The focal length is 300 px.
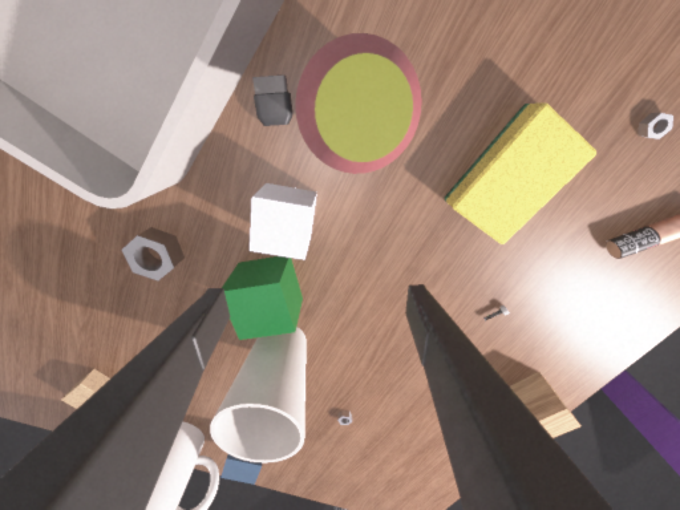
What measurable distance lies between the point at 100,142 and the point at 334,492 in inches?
21.27

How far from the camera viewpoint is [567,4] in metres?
0.193

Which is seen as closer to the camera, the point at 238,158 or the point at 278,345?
the point at 238,158

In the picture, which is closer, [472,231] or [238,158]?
[238,158]

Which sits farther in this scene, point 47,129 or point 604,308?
point 604,308

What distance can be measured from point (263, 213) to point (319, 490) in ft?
1.528

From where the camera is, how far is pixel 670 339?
1422 mm

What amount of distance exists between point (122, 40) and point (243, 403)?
0.266 meters

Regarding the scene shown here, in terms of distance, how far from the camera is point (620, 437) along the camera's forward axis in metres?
1.760

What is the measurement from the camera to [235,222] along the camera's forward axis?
26.4 centimetres

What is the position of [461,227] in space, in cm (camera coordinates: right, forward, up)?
(10.8, 26.3, 2.4)

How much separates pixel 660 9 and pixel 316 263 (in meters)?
0.299

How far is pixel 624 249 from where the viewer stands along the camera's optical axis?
0.823 feet

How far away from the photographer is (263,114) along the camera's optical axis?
0.214 m

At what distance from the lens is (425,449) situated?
1.342 feet

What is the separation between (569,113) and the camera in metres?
0.221

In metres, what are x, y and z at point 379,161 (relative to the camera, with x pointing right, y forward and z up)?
(0.017, 0.130, 0.041)
